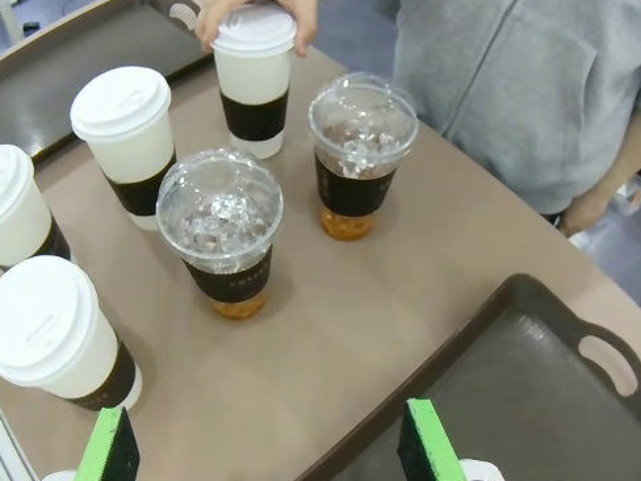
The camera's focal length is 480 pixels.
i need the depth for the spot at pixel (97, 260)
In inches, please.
The depth is 18.4 inches.
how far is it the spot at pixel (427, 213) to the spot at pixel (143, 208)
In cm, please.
About 30.3 centimetres.
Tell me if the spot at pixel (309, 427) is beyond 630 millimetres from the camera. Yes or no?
No
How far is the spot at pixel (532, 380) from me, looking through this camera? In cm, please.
About 41.8 centimetres from the camera.
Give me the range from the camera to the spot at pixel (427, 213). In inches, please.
20.5 inches or so.
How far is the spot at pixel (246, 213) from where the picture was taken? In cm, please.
Close to 31.1 centimetres.
